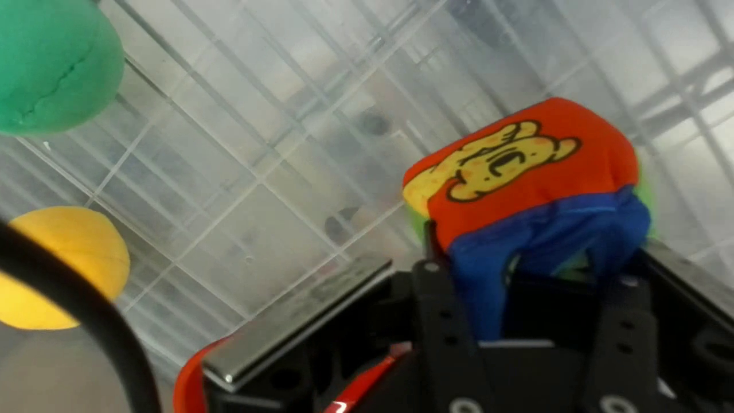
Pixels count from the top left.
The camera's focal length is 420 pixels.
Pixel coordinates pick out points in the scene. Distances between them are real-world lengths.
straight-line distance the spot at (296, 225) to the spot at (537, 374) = 168 millimeters
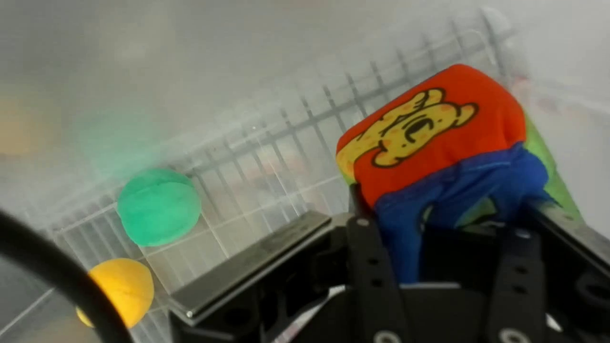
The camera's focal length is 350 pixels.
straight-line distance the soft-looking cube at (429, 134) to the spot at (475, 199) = 29 millimeters
